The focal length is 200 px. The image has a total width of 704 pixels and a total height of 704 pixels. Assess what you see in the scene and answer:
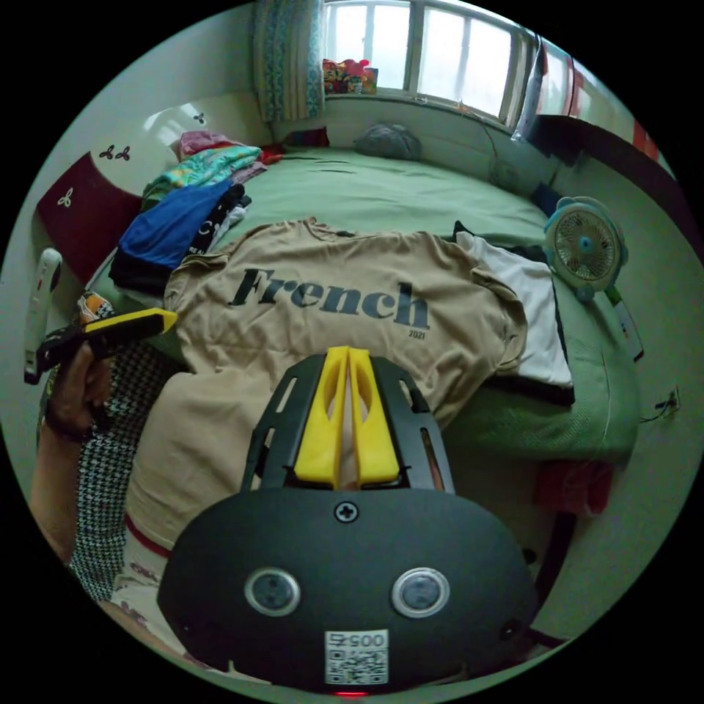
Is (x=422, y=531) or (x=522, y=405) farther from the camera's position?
(x=522, y=405)

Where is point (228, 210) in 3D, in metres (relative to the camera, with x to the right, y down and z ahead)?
(-0.347, -0.405, 0.412)

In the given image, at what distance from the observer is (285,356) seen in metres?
0.32

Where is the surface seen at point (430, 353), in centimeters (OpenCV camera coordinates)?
(11.5, -0.6, 29.8)

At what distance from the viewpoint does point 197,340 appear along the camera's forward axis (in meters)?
0.34

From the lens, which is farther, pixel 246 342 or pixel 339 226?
pixel 339 226

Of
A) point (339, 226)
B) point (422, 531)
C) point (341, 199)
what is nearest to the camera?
point (422, 531)

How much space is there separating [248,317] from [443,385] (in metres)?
0.35

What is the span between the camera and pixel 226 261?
1.312 feet

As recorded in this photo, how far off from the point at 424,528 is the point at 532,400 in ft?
1.24

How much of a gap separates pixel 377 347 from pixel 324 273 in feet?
0.64

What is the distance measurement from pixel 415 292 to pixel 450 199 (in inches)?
24.82

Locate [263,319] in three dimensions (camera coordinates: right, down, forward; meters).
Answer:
(-0.162, -0.069, 0.341)

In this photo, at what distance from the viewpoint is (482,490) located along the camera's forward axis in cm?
59.6

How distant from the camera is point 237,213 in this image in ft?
1.48

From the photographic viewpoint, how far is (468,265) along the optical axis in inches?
13.33

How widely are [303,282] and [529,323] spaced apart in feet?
1.46

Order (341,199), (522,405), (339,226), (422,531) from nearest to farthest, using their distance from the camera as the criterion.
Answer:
(422,531) → (522,405) → (339,226) → (341,199)

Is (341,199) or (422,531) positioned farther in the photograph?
(341,199)

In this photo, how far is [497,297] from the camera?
30.2cm

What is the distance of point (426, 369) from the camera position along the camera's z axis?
290 millimetres

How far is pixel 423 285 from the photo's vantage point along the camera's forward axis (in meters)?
0.36

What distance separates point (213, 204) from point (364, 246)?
0.43m
